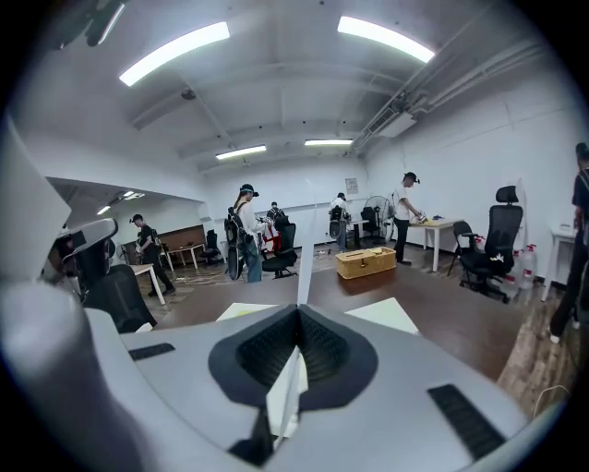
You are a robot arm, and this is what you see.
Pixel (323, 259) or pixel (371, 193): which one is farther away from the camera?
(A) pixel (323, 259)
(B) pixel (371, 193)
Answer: B
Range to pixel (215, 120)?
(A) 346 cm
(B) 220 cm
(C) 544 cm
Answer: B
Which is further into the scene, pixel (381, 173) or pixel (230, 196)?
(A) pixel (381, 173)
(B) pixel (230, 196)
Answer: B
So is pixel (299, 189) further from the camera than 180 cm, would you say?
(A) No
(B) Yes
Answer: B
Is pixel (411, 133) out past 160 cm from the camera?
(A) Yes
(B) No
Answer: A
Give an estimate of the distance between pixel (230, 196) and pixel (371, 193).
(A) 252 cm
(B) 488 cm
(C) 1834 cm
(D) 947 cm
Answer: B
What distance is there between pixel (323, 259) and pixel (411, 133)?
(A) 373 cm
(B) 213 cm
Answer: A
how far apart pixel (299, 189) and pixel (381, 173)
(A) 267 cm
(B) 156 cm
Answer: A
